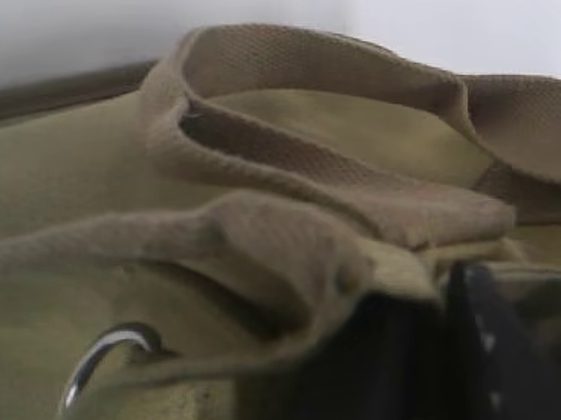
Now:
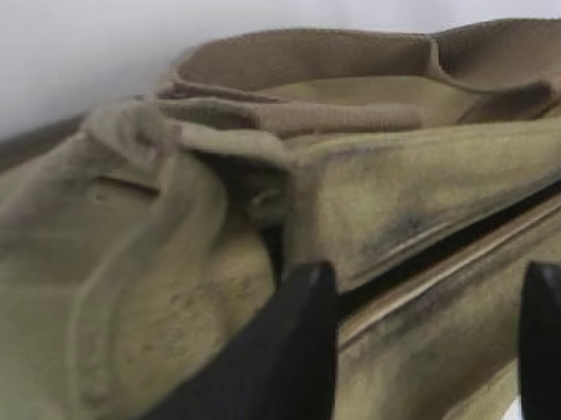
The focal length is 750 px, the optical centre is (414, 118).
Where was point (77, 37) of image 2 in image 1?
out of view
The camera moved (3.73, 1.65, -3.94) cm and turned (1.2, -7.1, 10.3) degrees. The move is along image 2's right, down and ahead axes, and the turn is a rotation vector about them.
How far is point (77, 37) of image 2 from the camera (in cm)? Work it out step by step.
Same point in image 1: out of view, so can't triangulate
Estimated depth ≈ 32.2 cm
